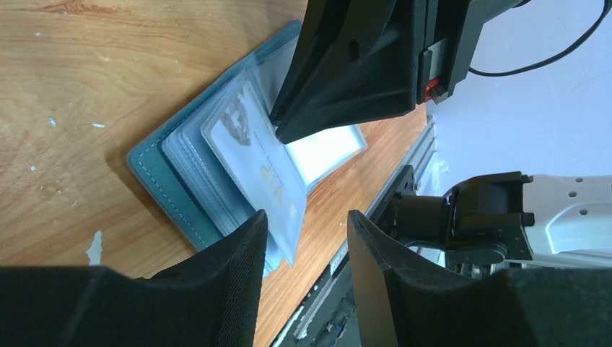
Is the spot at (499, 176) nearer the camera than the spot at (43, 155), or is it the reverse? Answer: the spot at (43, 155)
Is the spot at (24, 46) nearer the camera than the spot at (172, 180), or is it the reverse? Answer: the spot at (24, 46)
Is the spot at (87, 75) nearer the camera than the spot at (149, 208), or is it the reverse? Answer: the spot at (87, 75)
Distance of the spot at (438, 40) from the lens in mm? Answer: 131 millimetres
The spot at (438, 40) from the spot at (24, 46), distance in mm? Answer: 149 millimetres
